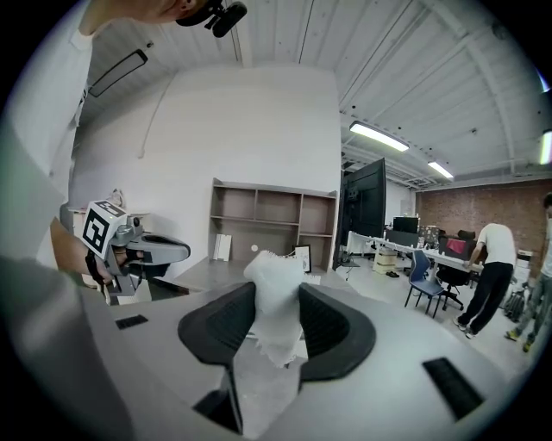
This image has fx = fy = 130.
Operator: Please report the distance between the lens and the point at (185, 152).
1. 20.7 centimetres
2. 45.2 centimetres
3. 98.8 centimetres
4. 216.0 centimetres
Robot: 3
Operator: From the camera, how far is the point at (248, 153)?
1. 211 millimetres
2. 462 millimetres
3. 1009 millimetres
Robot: 3
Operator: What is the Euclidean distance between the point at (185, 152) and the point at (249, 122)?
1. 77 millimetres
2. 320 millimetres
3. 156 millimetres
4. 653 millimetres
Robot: 4
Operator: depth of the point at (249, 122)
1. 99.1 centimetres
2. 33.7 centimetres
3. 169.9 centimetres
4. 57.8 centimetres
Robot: 1
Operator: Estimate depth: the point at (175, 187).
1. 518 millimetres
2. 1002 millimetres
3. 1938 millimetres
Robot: 2
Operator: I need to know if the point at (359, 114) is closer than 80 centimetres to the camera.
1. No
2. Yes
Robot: 1
